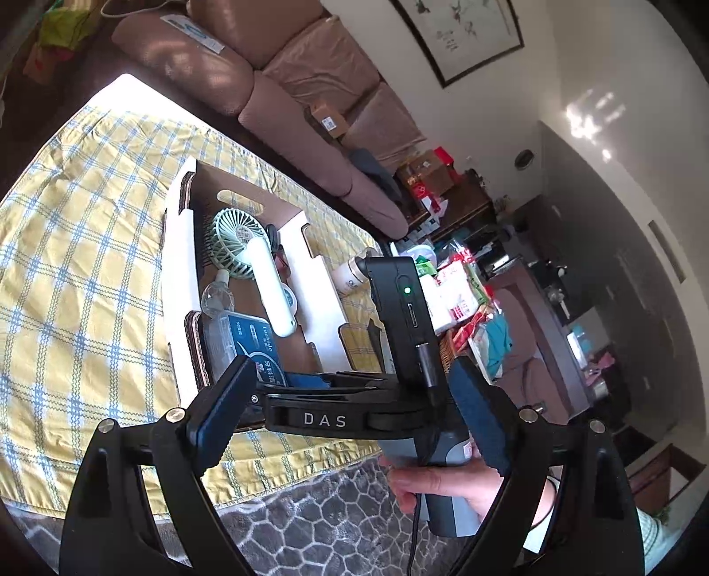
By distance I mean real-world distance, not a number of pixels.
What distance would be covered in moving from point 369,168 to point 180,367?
1.438 metres

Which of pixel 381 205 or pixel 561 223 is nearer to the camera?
pixel 381 205

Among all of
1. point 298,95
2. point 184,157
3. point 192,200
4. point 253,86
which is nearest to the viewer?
point 192,200

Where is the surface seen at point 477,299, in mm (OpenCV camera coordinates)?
(397, 43, 806)

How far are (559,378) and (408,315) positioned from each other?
2.243 metres

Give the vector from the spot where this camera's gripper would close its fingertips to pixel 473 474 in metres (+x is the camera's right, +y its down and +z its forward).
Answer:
(0.078, 0.086, 0.001)

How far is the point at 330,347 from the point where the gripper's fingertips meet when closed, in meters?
0.175

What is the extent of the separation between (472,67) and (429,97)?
1.613ft

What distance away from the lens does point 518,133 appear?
223.1cm

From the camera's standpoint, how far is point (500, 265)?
3.429 meters

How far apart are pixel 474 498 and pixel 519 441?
11.8 cm

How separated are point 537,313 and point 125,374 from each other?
2.405 metres

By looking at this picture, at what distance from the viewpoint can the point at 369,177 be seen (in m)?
1.431

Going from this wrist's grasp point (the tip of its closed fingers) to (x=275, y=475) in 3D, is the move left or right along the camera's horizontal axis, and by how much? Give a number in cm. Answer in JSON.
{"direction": "left", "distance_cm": 6.7}

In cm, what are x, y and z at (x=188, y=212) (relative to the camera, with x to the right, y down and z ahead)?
(-13.2, -5.9, 18.6)

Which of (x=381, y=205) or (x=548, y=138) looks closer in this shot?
(x=381, y=205)

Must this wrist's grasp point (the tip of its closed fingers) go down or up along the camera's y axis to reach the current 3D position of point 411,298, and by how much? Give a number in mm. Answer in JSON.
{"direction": "up", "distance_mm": 28}

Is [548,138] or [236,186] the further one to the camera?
[548,138]

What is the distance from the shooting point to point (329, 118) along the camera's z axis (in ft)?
3.284

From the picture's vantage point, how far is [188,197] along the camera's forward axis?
207 millimetres

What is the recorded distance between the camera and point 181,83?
0.554 m

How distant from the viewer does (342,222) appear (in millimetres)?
702

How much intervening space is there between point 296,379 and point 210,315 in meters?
0.094

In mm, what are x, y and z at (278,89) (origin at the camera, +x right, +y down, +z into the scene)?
(-336, -883, 968)

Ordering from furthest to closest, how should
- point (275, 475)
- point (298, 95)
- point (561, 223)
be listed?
1. point (561, 223)
2. point (298, 95)
3. point (275, 475)

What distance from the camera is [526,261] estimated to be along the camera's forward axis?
2177 mm

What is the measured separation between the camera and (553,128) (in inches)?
80.07
